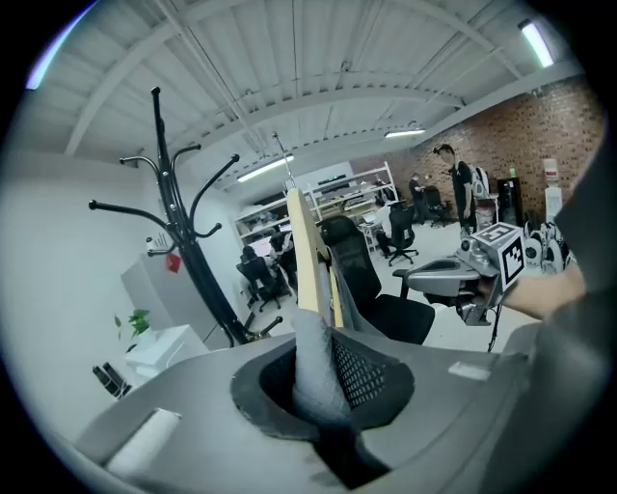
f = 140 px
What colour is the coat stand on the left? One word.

Black

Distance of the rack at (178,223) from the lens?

~0.26 m

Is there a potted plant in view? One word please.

Yes

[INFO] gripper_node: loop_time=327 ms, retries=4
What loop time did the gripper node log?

327 ms

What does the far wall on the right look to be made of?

Brick

